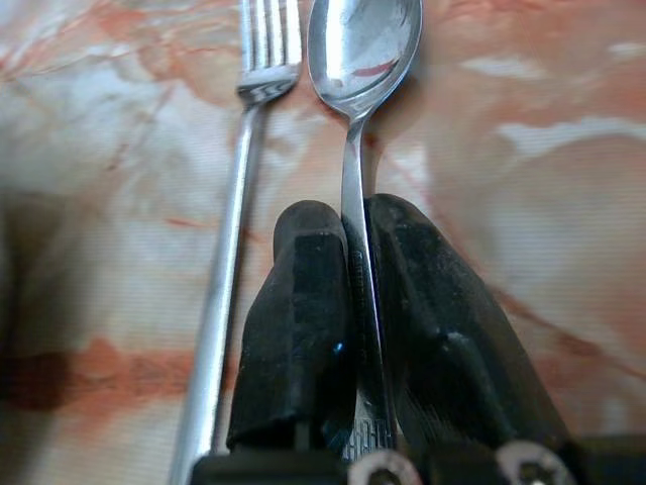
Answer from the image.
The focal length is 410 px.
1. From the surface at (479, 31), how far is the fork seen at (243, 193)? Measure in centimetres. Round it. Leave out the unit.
9
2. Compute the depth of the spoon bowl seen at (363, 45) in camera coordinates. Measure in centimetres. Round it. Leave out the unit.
13
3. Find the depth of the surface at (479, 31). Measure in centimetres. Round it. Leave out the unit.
13
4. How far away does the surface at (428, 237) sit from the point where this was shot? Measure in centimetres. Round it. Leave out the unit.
8
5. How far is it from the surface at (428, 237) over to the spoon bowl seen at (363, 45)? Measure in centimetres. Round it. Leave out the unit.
8
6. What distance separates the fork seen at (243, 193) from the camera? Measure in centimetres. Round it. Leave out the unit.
13
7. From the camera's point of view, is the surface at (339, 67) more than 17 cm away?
no
